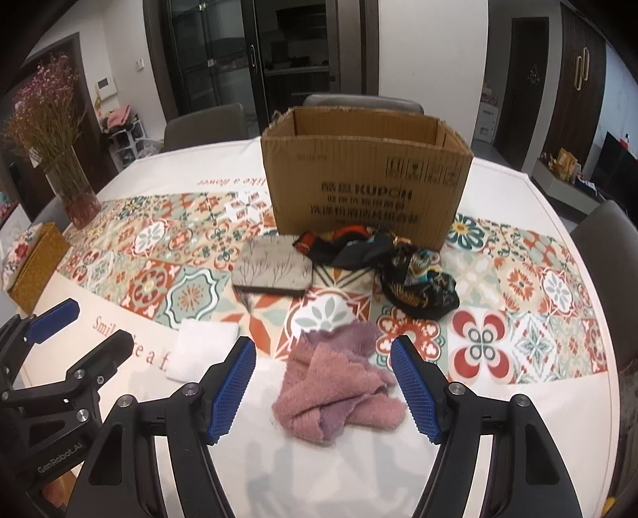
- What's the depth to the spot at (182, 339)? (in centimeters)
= 24.9
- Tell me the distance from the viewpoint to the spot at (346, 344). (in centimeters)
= 22.2
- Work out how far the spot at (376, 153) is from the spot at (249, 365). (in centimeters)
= 21.7
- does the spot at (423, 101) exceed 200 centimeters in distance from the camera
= no
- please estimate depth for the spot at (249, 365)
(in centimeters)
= 10.8
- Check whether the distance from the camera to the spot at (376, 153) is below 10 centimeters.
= no
